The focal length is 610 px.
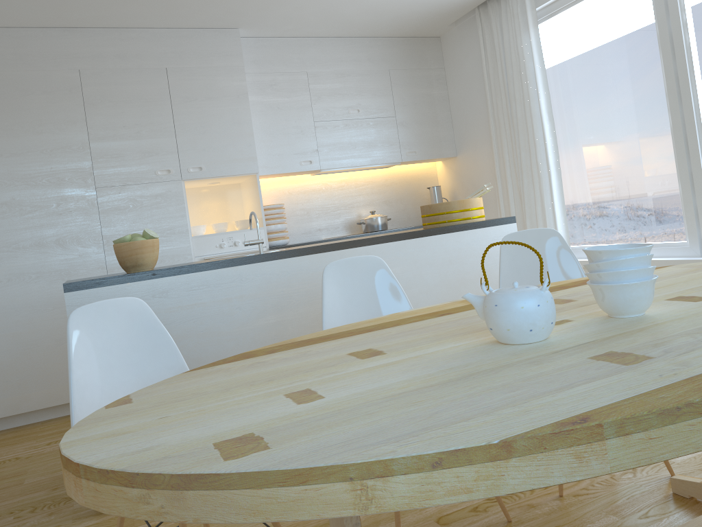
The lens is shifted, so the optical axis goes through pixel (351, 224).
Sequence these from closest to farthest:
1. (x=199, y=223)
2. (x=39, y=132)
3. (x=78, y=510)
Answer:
(x=78, y=510), (x=39, y=132), (x=199, y=223)

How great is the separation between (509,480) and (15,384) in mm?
4159

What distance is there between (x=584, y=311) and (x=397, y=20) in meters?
4.15

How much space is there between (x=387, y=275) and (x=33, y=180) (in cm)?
296

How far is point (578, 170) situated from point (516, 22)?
4.08 feet

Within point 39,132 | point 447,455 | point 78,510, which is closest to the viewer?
point 447,455

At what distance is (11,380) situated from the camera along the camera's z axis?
403cm

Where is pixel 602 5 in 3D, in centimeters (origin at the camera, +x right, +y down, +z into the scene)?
(172, -150, 414)

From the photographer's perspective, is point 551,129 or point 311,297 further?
point 551,129

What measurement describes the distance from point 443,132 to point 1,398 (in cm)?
414

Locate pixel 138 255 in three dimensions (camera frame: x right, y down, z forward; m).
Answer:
(-0.97, 0.14, 2.76)

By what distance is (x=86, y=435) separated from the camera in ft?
3.36

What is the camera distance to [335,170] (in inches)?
209

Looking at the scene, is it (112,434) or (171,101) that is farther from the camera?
(171,101)

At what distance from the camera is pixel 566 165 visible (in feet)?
15.2

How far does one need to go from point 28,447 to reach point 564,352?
3534 mm

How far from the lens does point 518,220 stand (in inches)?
195

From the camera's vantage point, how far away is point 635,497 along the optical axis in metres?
2.01

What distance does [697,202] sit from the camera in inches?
144

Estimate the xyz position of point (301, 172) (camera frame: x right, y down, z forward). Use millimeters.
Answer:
(-423, -453, 5233)

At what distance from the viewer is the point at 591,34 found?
168 inches

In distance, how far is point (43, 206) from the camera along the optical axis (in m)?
4.17

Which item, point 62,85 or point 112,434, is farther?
point 62,85
